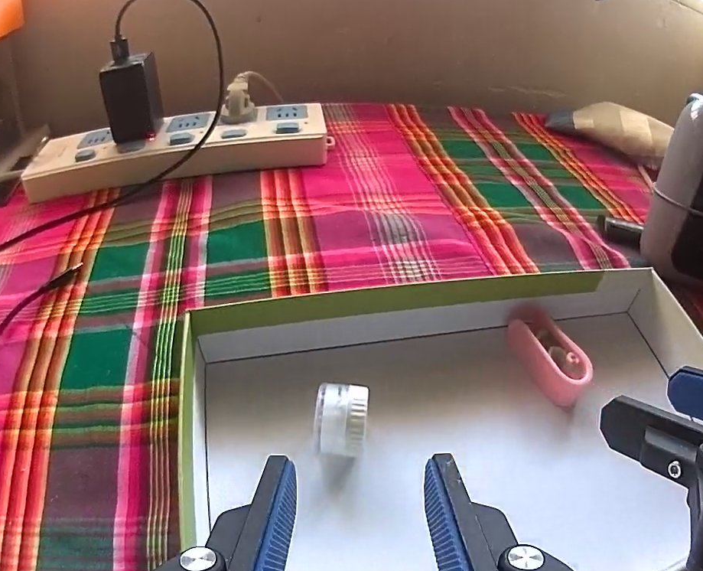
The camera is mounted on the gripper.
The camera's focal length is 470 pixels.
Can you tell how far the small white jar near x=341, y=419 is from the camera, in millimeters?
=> 160 millimeters
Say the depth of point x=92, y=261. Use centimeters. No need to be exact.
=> 27 centimeters
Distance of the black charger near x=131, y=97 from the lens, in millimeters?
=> 313 millimeters
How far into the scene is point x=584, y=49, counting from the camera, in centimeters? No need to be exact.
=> 49 centimeters
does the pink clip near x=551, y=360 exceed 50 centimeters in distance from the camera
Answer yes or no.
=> no
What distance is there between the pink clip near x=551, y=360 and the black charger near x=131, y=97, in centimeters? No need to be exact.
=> 33 centimeters
